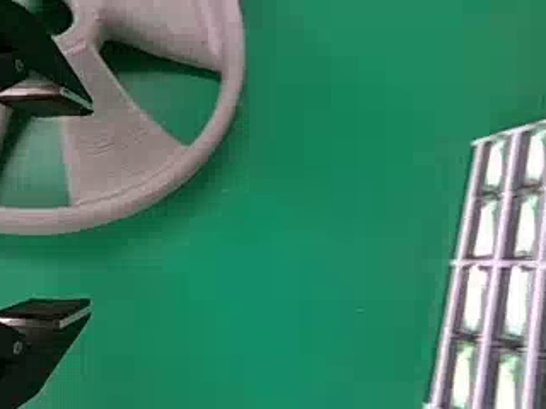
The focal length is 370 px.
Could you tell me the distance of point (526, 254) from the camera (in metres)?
0.373

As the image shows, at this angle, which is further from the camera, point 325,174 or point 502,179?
point 502,179

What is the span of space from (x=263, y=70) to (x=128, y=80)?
0.417ft

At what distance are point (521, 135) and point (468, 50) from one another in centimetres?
14.7

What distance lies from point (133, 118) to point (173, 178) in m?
0.059

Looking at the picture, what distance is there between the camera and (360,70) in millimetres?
412

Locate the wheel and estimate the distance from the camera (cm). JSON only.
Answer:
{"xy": [120, 154], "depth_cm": 27.0}

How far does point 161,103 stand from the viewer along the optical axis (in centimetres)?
30.4

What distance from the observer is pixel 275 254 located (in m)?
0.340

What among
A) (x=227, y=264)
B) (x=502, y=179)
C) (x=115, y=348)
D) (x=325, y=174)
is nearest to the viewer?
(x=115, y=348)

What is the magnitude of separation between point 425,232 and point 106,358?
0.349m

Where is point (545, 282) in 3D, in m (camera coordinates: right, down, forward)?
(0.251, 0.072, 0.351)

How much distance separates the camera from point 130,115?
27.2 cm

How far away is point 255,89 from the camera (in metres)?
0.349

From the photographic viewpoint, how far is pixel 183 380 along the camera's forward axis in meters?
0.290

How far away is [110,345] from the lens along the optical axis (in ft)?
0.880

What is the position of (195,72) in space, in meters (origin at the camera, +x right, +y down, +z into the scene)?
(-0.068, -0.115, 0.319)

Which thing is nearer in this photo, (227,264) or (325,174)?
(227,264)
